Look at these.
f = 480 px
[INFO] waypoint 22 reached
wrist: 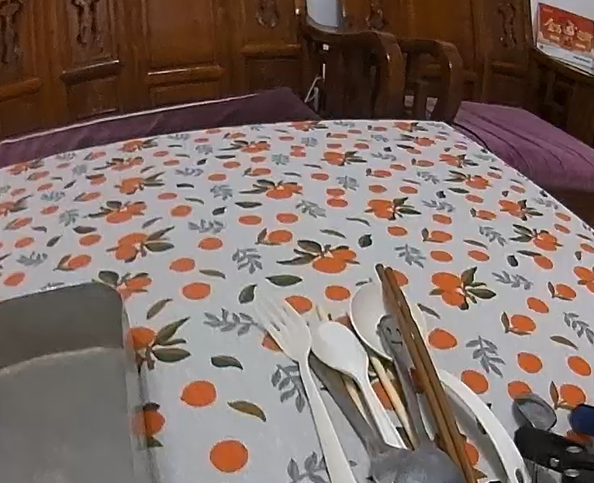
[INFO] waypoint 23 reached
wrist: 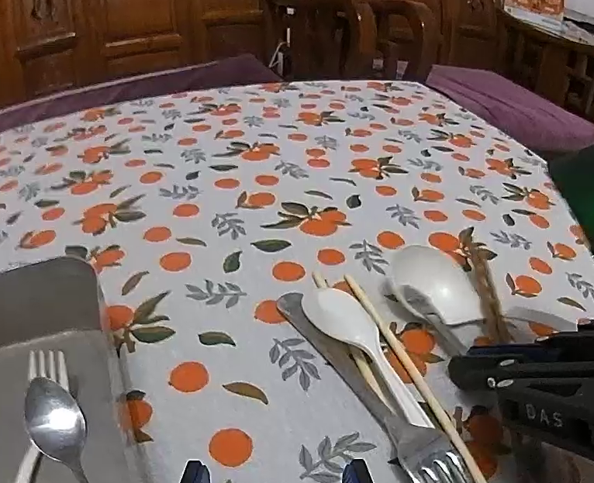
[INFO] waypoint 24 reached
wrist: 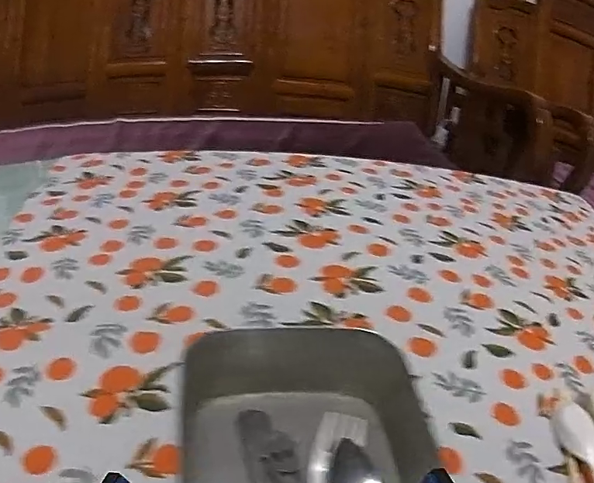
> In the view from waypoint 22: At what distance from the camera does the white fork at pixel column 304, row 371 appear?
About 28.8 centimetres
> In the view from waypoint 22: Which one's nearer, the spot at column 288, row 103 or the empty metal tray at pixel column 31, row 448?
The empty metal tray at pixel column 31, row 448
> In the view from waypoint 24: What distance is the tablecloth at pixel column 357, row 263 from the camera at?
About 43.8 centimetres
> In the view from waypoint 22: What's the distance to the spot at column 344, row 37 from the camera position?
About 96.9 centimetres
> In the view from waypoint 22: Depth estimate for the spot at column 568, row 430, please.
About 25.4 centimetres
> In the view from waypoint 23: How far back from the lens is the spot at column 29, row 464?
About 18.0 centimetres
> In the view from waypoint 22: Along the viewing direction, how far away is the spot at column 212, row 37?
About 123.0 centimetres
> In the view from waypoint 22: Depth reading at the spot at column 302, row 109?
About 117.2 centimetres
